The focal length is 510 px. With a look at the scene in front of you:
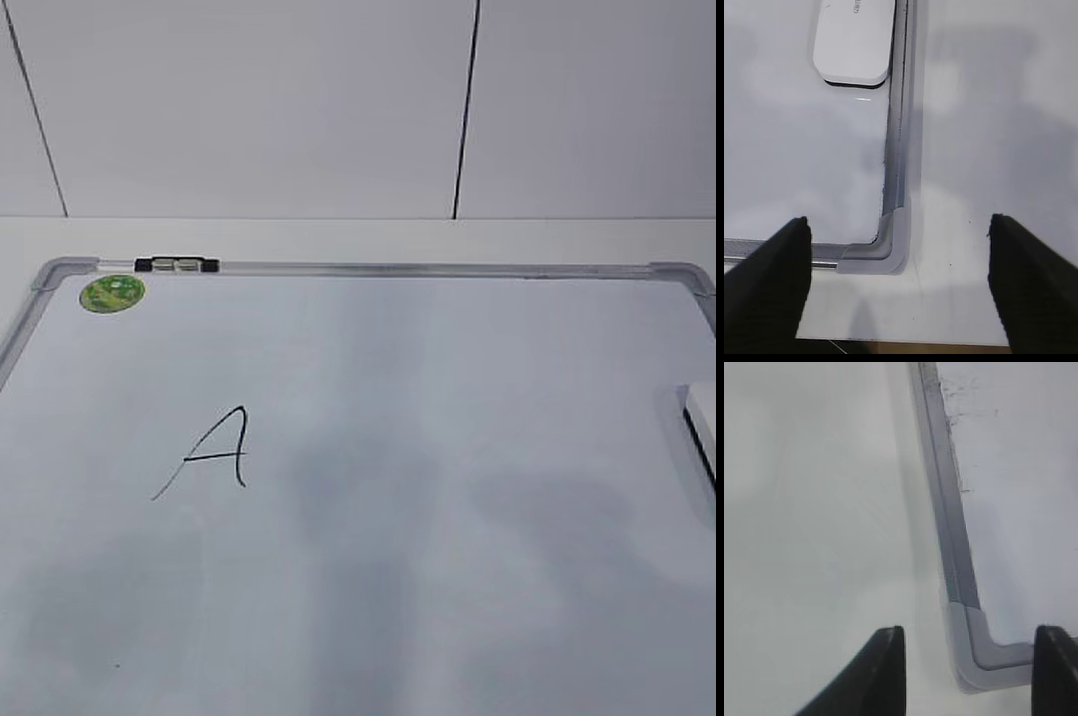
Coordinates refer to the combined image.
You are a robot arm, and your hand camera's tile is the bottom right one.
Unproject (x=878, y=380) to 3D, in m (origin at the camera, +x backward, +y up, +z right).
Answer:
(-0.342, 0.104, -0.015)

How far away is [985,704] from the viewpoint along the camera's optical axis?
0.266 metres

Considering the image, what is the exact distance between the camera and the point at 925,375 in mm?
339

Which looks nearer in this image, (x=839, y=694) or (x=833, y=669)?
(x=839, y=694)

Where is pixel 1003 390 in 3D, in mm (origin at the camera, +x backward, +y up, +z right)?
(-329, 96, 66)

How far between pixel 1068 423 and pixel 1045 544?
0.084m

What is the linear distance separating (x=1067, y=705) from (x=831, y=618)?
21.5 centimetres

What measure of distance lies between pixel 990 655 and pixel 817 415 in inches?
7.27

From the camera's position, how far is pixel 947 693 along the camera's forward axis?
0.270m

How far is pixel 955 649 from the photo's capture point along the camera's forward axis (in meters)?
0.273

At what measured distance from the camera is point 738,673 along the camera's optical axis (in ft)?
0.937

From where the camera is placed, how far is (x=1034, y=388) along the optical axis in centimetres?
32.7

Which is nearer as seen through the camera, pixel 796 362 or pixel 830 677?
pixel 830 677

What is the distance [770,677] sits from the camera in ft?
0.928

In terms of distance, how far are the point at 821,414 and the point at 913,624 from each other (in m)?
0.148

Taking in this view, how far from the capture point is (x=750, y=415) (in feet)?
1.118

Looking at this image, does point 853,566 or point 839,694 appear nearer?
point 839,694

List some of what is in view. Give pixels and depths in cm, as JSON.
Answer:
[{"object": "matte white counter", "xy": [763, 504], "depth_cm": 31.8}]
